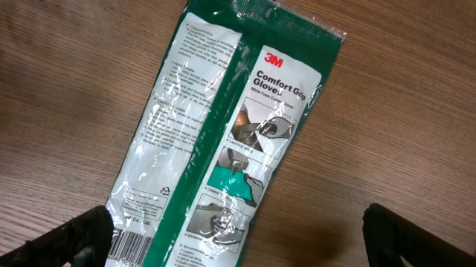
If pixel rows were numbered from the bottom of the photo upward, which of the packet @ [251, 54] or the barcode would sit on a lower-numbered row? -> the barcode
Would pulling the barcode to the right bring it closer to the centre of the photo? -> yes
If you subtract the horizontal image position of the packet @ [251, 54] from that of the barcode, measured from the left edge, is the result positive? -> no
Discarding the one that sits lower in the picture, which of the barcode or the packet @ [251, 54] is kept? -> the packet
